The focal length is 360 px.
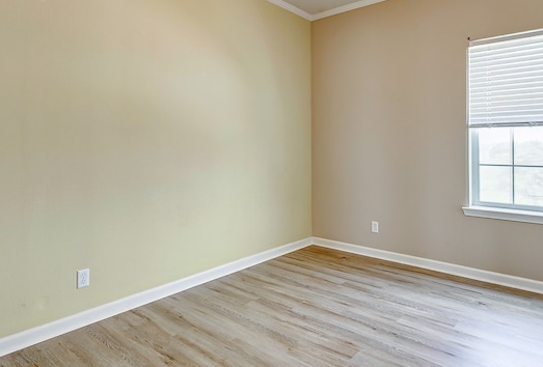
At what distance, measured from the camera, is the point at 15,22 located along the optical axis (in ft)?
6.76

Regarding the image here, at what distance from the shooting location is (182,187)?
3018 millimetres

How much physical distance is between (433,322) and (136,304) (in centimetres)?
211

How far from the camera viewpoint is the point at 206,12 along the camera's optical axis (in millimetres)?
3106

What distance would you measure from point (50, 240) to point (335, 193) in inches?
113

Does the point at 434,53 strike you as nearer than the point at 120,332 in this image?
No

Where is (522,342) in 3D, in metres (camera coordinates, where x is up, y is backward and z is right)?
(-0.95, -2.21, 1.51)

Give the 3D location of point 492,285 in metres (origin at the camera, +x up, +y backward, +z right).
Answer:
(-0.86, -3.10, 1.88)

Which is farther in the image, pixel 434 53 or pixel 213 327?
pixel 434 53

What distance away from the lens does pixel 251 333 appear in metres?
2.36

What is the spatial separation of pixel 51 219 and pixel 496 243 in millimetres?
3444

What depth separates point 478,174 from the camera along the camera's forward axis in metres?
3.27

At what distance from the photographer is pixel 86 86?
239 centimetres

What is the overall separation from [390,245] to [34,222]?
3.14m

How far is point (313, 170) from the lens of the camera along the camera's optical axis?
4389mm

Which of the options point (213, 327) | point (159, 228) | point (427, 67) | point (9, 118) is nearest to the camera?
point (9, 118)

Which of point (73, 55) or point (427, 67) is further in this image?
point (427, 67)

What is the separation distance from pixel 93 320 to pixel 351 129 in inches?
118

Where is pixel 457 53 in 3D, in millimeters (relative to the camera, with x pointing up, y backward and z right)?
(1185, -3221, 1689)

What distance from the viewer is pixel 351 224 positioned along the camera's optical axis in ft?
13.4

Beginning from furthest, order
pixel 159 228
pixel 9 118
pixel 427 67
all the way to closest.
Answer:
1. pixel 427 67
2. pixel 159 228
3. pixel 9 118

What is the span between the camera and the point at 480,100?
10.3ft

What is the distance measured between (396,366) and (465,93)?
95.2 inches
